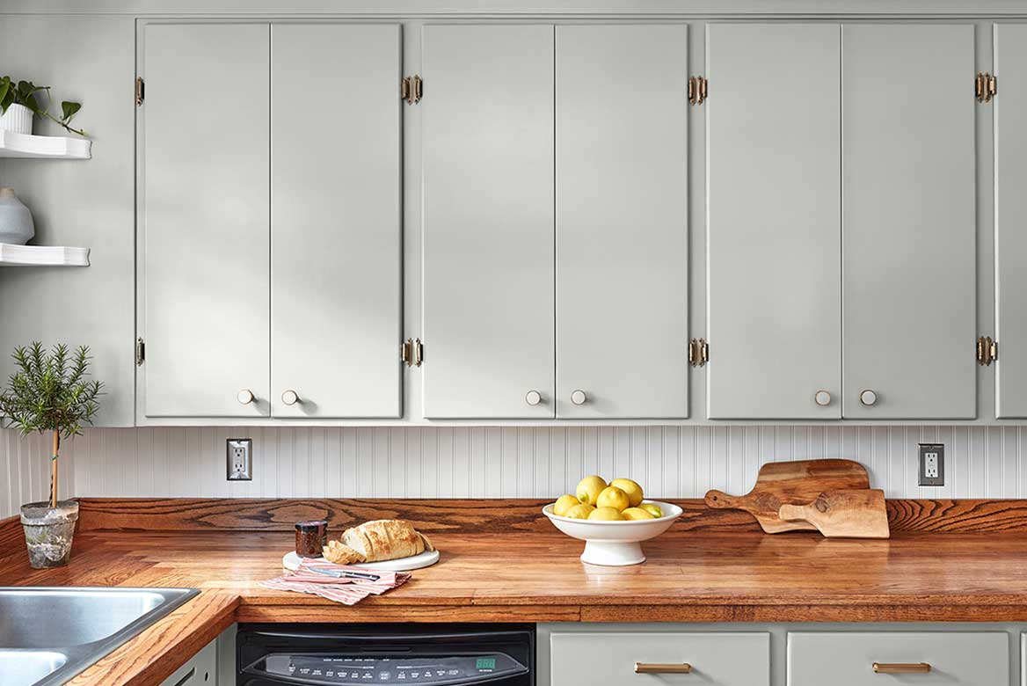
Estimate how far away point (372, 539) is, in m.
2.057
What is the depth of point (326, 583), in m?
1.889
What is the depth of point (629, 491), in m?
2.133
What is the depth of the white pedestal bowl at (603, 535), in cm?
205.9
